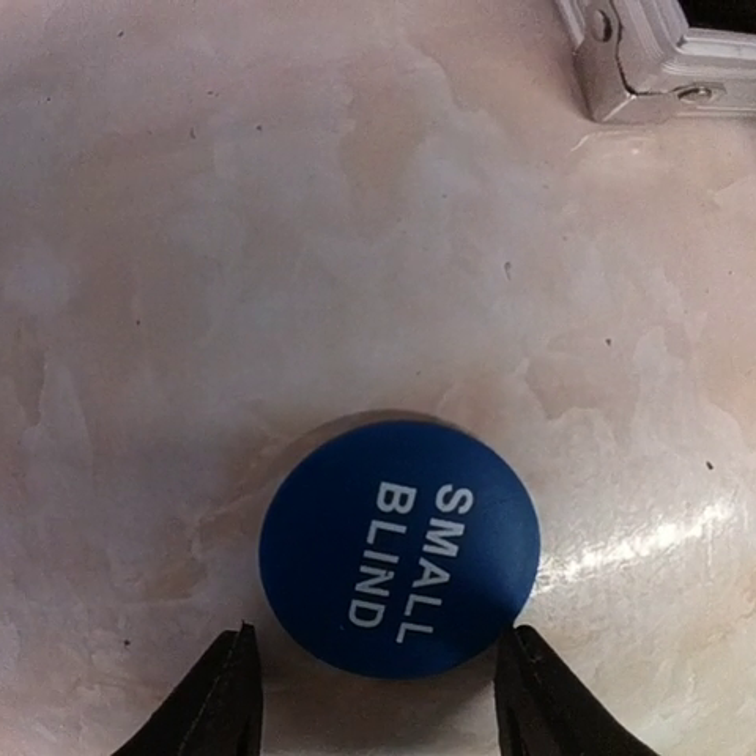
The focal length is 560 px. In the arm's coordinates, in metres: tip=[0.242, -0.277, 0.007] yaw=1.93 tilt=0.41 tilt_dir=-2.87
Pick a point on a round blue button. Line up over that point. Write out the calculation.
Round blue button: pixel (402, 534)
Spot straight below the gripper: (377, 654)
Gap right in the picture ≈ 0.004 m
Gap up in the picture ≈ 0.024 m
Picture right, in the arm's axes = (cos(yaw), sin(yaw)) = (cos(1.93), sin(1.93)) = (-0.352, 0.936)
Picture up, in the arm's axes = (-sin(yaw), cos(yaw)) = (-0.936, -0.352)
Move = gap right × picture right + gap up × picture up = 0.004 × (-0.352, 0.936) + 0.024 × (-0.936, -0.352) = (-0.024, -0.005) m
New position = tip + move = (0.242, -0.277) + (-0.024, -0.005) = (0.218, -0.282) m
Distance to move = √((-0.024)² + (-0.005)²) = 0.025 m
Lined up to begin with (within 0.02 m)? 0.025 ≥ 0.02, so no
